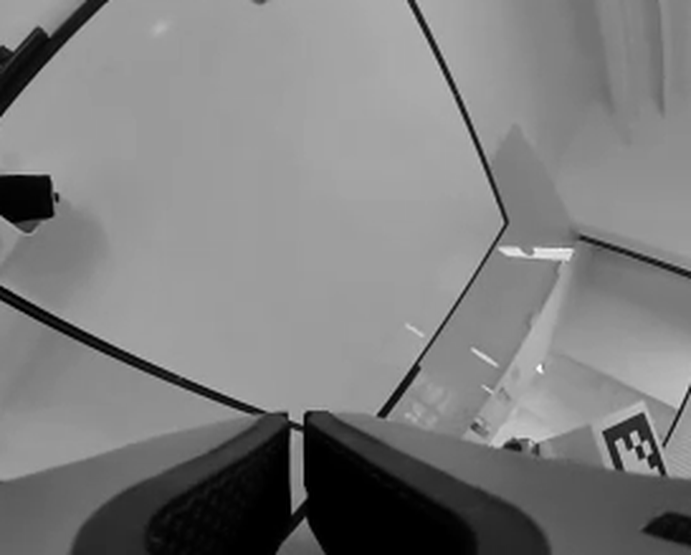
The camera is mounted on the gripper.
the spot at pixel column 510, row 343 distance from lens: 1.96 metres
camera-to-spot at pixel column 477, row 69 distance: 1.42 metres
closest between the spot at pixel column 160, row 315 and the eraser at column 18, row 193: The eraser at column 18, row 193
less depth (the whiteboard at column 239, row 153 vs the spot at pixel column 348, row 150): The whiteboard at column 239, row 153
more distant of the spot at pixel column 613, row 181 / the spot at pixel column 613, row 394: The spot at pixel column 613, row 394
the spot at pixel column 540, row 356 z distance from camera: 3.40 metres
